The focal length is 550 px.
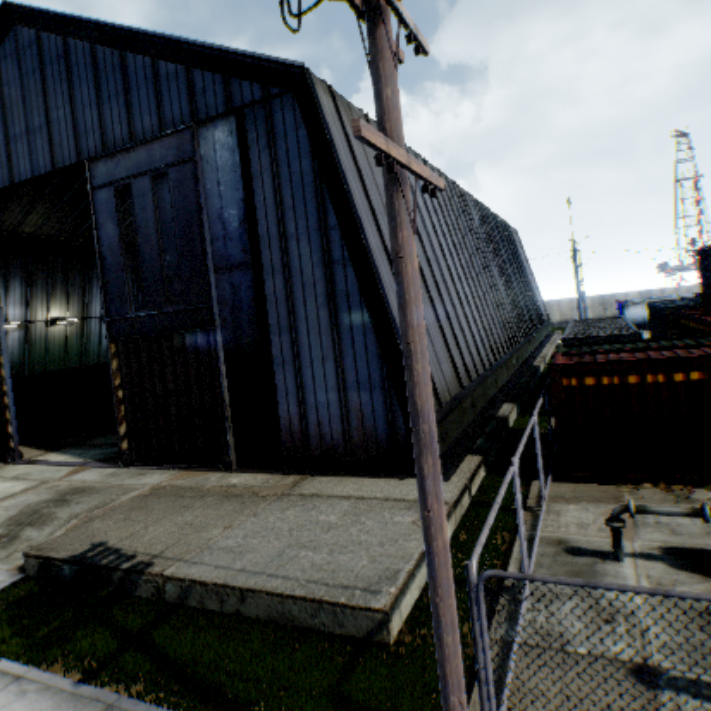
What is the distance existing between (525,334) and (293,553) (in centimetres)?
2918

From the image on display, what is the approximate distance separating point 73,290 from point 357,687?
3361 cm

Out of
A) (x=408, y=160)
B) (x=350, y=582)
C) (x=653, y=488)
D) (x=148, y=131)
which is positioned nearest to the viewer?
(x=408, y=160)

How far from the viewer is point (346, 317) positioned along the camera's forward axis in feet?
48.7

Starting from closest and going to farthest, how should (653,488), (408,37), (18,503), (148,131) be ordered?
(408,37), (653,488), (18,503), (148,131)

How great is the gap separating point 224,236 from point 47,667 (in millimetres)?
11351

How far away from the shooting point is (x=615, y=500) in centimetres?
1332

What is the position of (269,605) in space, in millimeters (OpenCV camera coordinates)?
(-1448, 4048, 9107)

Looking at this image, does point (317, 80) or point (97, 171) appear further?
point (97, 171)

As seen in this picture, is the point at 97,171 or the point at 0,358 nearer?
the point at 97,171

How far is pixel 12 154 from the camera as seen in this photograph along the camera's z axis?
62.3 feet

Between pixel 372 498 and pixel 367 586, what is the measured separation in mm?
4120

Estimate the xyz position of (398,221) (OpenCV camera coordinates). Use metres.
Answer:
(0.34, -1.14, 4.64)

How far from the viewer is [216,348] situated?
16.3 m

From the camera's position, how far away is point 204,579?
9622mm

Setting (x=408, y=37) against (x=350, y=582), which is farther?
(x=350, y=582)

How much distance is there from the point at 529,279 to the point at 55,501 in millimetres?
46272

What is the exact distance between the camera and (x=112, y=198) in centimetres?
1718

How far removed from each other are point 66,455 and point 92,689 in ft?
50.8

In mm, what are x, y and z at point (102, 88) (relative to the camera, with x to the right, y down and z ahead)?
(-8452, -8921, 17077)

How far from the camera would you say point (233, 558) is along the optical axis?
34.1 feet

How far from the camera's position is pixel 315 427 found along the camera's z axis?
15552 millimetres

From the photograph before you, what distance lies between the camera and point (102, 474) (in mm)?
17496
